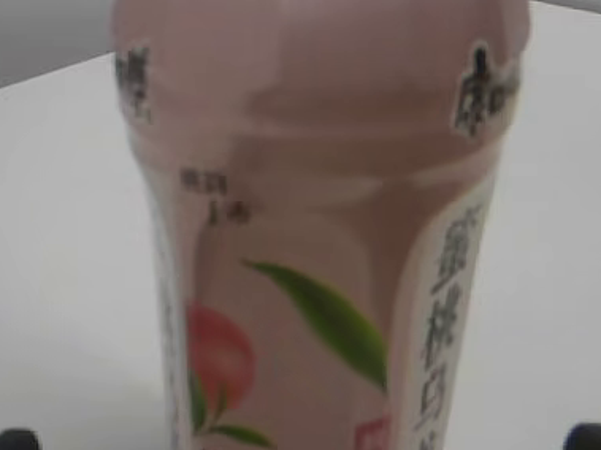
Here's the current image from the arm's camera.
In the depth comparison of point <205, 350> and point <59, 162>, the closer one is point <205, 350>.
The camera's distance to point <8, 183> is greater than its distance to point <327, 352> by 11 inches.
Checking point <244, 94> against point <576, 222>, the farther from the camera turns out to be point <576, 222>.
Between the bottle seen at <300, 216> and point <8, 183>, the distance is 13 inches.
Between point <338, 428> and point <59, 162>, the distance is 13 inches.
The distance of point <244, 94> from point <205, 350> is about 2 inches.
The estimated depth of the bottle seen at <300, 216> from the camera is 4 inches.
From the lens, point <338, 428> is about 5 inches away.
